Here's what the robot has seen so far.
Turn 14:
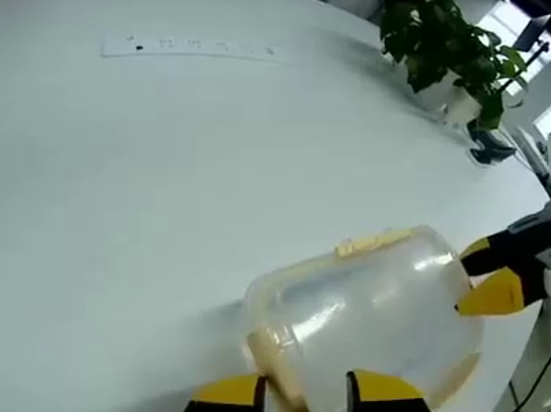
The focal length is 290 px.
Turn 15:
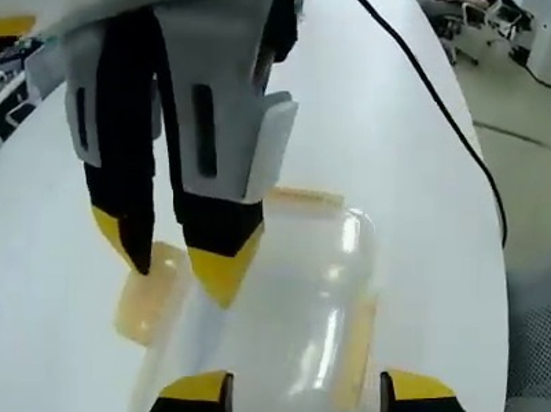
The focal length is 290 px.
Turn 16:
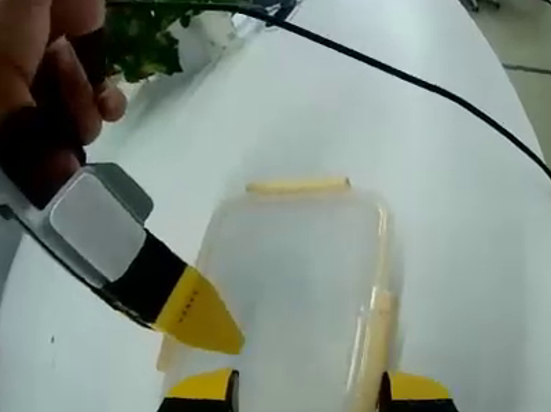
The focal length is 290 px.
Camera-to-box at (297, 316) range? It's roughly 7.8 inches from the lens.
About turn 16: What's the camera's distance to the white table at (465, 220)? It's roughly 7.1 inches from the lens.
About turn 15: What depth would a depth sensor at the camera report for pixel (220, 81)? Looks like 2.7 inches.
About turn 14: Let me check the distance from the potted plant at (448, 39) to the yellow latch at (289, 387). I get 24.6 inches.
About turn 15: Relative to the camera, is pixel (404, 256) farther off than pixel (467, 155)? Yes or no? no
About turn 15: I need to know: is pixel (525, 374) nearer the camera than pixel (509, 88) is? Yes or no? yes
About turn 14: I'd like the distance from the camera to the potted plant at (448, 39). Maybe 17.1 inches.
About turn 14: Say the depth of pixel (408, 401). Roughly 2.8 inches.
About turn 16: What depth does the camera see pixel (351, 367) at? Approximately 6.4 inches.
